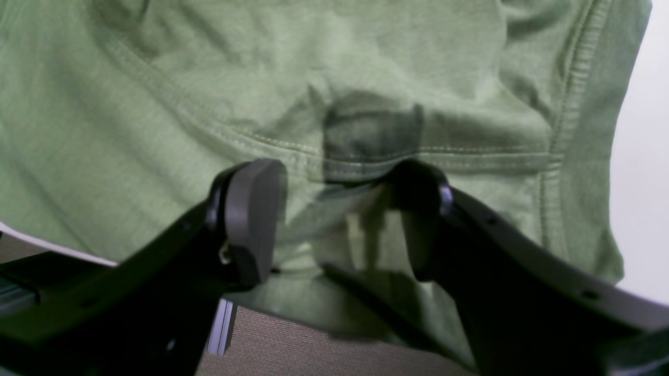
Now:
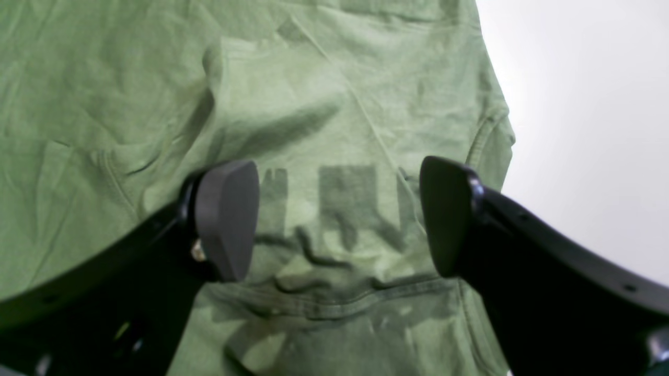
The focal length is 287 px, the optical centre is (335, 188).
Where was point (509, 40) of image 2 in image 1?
out of view
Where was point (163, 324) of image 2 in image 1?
on the gripper
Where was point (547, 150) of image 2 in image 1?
out of view
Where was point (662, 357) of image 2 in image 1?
on the gripper
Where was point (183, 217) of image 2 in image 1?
on the gripper
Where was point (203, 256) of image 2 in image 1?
on the gripper
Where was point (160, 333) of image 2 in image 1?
on the gripper
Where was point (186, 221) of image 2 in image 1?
on the gripper
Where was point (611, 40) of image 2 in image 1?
out of view
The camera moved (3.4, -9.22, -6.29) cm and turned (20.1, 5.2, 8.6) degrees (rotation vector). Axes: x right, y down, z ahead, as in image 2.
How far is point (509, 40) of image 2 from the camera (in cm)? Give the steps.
In image 1: out of view, so can't triangulate
Estimated depth ≈ 21.7 cm
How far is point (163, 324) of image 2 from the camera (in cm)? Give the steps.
In image 1: it moves with the camera, so can't triangulate
Estimated depth ≈ 6.7 cm
